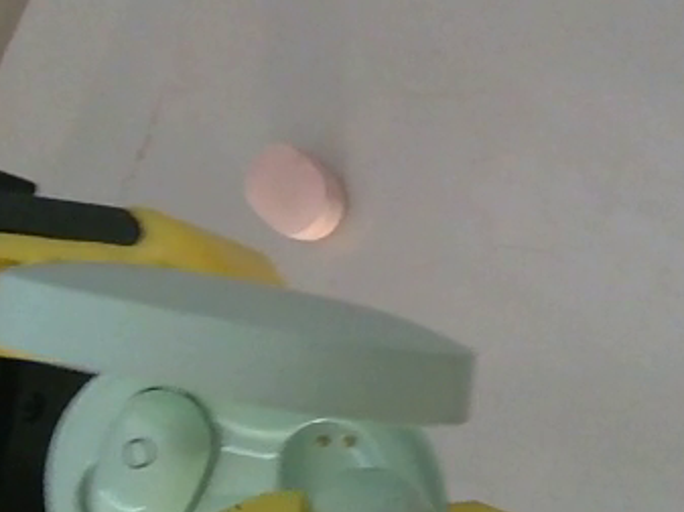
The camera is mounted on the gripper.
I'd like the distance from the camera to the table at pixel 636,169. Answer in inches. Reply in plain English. The z-distance from the camera to the table at pixel 636,169 is 13.7 inches.
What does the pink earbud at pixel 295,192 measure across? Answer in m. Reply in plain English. For the pink earbud at pixel 295,192, the width is 0.058 metres.
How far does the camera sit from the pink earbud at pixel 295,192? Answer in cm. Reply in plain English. The pink earbud at pixel 295,192 lies at roughly 41.5 centimetres from the camera.
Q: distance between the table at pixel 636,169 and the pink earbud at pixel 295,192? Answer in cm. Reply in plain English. The table at pixel 636,169 and the pink earbud at pixel 295,192 are 16.9 centimetres apart.
